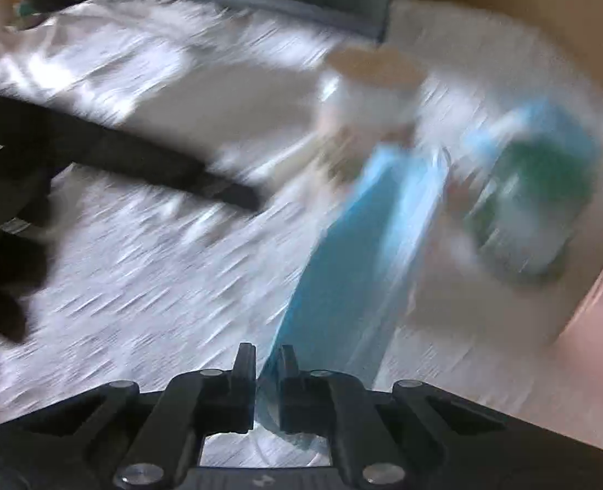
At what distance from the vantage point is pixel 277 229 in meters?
0.28

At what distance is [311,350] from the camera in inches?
4.68

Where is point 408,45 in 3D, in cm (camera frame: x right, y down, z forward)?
(11.0, -19.7, 36.6)

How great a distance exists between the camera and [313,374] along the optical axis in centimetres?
9.5

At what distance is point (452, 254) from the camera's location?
10.60 inches

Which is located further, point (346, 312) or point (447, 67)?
point (447, 67)

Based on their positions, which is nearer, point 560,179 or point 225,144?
point 560,179

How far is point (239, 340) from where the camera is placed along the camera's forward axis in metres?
0.22

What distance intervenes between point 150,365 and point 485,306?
0.20 m

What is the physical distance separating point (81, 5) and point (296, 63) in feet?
1.60

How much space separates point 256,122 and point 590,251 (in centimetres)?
31.5

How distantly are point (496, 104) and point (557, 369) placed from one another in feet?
0.78

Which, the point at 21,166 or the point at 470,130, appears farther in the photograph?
the point at 470,130

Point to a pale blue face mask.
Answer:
(368, 265)

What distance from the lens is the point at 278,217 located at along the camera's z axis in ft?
0.95

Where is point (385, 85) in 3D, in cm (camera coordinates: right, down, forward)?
(5.1, -9.3, 22.6)

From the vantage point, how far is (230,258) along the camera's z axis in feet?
0.86

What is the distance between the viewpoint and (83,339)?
0.708ft
